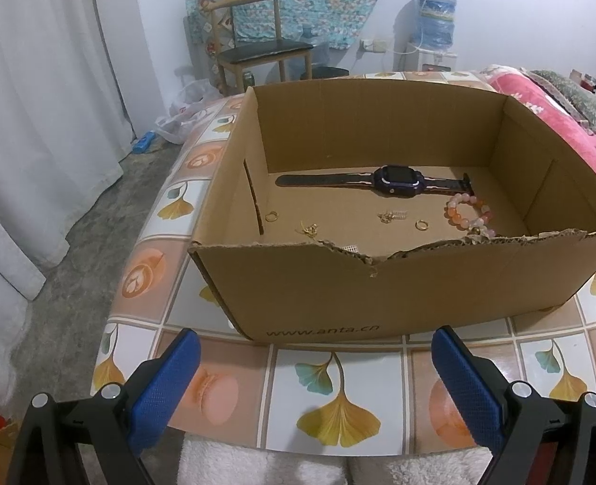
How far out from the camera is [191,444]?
0.548 feet

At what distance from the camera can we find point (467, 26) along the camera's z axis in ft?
4.13

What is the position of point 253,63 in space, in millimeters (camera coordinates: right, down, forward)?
(-209, -788, 1098)

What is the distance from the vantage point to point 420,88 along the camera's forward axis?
0.858 feet

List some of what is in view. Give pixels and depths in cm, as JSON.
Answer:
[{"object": "cardboard box", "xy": [410, 290], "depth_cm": 14.4}]

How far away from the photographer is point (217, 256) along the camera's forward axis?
0.13 metres

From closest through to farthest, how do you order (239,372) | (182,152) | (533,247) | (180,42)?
(533,247) < (239,372) < (182,152) < (180,42)

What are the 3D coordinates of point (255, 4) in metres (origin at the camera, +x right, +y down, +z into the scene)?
(-0.296, -1.511, 1.373)

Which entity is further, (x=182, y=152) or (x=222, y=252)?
(x=182, y=152)

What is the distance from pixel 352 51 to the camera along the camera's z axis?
1.60 metres

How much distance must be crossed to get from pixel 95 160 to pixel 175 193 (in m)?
1.22

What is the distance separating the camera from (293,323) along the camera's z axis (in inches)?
6.91

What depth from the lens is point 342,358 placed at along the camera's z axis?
19.5 cm

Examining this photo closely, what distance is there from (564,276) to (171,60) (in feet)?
6.27

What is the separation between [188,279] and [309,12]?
189.3 cm

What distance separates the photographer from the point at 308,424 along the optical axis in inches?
6.51

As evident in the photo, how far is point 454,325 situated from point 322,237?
0.14 meters

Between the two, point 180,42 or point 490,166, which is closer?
point 490,166
